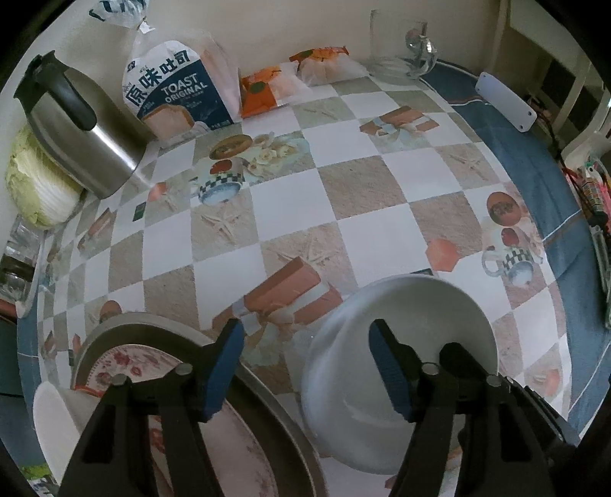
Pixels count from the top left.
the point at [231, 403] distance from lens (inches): 4
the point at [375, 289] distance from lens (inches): 5
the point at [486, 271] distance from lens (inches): 6
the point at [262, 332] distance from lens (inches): 7
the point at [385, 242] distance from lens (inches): 7
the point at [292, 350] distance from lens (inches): 7
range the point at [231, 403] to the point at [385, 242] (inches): 6
